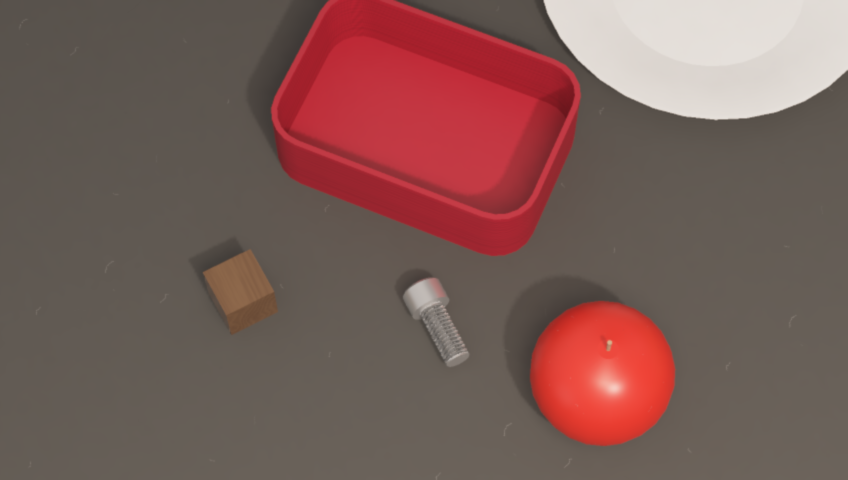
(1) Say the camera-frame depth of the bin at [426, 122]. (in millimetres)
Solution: 1183 mm
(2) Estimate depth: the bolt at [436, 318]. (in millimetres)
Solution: 1108 mm
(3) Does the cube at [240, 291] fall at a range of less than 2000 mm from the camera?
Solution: yes
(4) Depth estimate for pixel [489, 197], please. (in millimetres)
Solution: 1160 mm
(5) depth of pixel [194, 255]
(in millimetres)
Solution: 1147 mm
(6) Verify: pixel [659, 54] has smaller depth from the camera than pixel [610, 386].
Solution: no
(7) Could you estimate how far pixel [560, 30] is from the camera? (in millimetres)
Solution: 1191 mm
